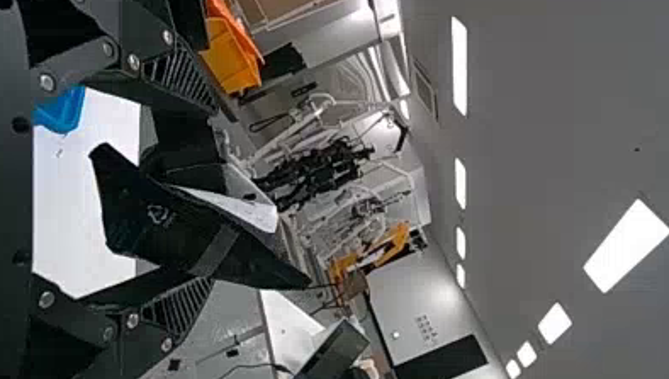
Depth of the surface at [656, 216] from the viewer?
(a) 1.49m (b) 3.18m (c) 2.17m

c

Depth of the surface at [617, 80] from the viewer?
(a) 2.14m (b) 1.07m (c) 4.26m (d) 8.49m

a

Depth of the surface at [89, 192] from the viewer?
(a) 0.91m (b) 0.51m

b

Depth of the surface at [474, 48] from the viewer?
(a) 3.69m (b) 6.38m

a

